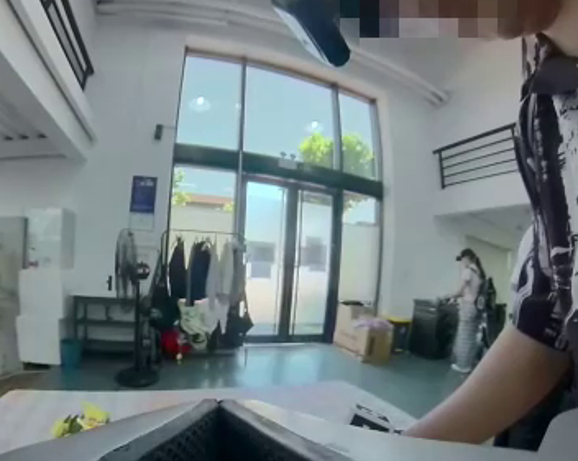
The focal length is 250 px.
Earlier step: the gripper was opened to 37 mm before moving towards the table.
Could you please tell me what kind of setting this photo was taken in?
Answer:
It was taken indoors, in a bright, high-ceilinged room with white walls.
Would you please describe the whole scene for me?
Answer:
A person in a black and white patterned top is at a light-coloured table, with a black container close to the camera and a yellow item on the left. Behind them, a standing fan and a rack of clothes are near tall glass doors and windows, with a cardboard box on the other side. Another person is standing in the background on the right.
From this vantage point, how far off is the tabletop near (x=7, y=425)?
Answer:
22 cm.
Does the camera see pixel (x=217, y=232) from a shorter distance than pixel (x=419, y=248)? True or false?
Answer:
True.
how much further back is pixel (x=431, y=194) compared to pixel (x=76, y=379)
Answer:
376 cm.
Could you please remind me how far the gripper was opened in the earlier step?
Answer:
The gripper was opened to 37 mm.
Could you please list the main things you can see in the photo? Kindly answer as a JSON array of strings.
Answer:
["person in a black and white patterned top", "person in the background", "standing fan", "clothes rack with clothes", "glass doors and windows", "cardboard box", "black railings", "light-coloured table", "yellow item on the table", "black container"]
